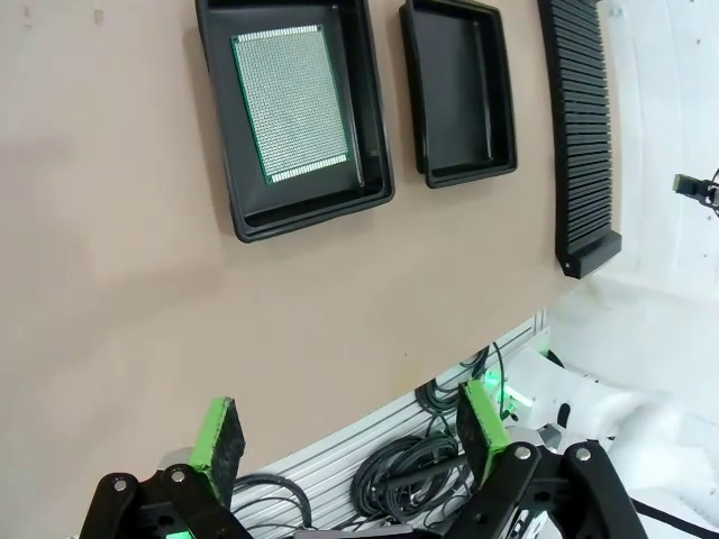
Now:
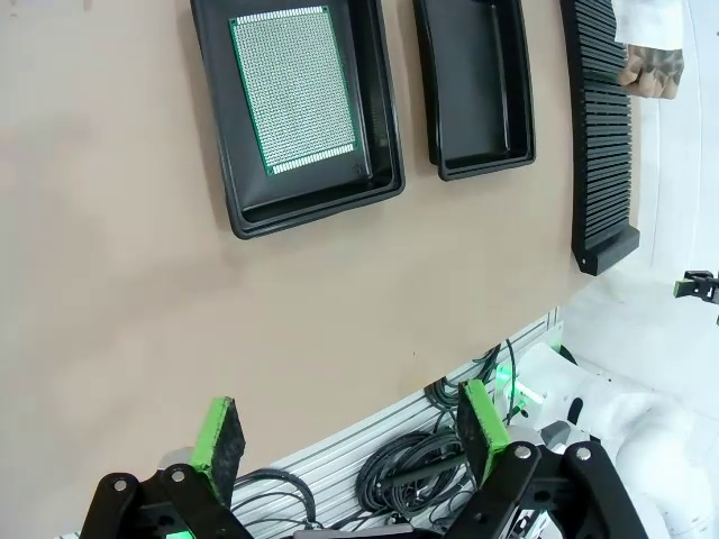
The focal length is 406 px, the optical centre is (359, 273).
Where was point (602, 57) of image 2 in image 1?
[581, 69]
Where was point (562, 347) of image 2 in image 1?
[549, 352]
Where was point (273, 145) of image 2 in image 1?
[272, 155]
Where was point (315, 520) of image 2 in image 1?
[311, 525]
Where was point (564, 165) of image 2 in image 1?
[546, 173]
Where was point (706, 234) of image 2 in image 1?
[689, 238]
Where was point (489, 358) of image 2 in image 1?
[478, 363]
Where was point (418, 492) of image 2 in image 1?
[412, 496]
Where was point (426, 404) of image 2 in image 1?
[417, 409]
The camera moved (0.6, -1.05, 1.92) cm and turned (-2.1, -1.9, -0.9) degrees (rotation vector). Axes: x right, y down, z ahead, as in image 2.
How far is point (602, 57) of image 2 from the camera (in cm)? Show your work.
In image 1: (581, 69)
Lens distortion: too large to triangulate
Depth ≈ 44.5 cm
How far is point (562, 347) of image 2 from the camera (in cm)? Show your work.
In image 1: (549, 352)
Lens distortion: too large to triangulate
Depth ≈ 85.5 cm
